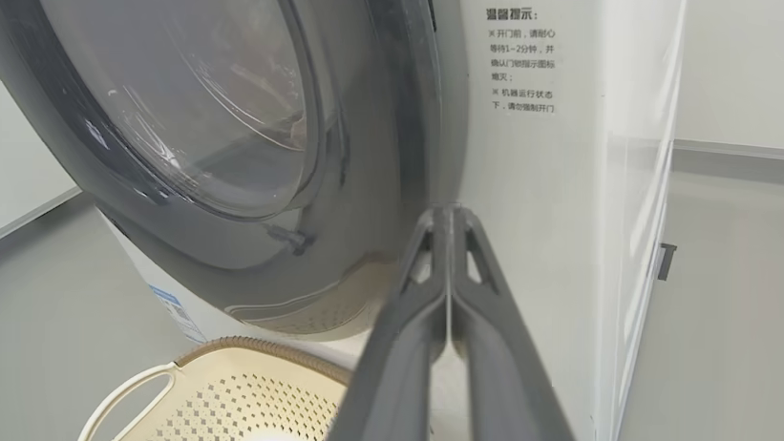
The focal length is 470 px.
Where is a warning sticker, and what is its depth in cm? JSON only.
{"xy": [525, 59], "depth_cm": 20.7}
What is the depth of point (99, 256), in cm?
103.3
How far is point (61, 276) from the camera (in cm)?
100.0
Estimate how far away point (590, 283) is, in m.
0.249
